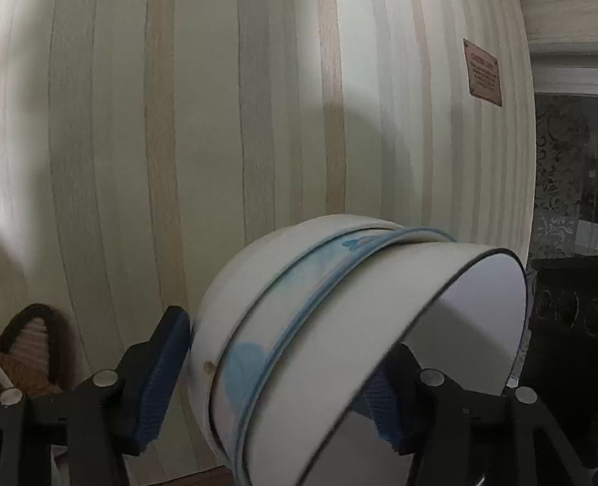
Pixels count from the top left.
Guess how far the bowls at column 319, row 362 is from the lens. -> 7.0 cm
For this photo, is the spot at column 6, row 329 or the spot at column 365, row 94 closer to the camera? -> The spot at column 6, row 329
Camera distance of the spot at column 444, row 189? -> 22.5 cm
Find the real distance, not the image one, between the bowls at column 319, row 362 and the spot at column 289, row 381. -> 0.9 cm
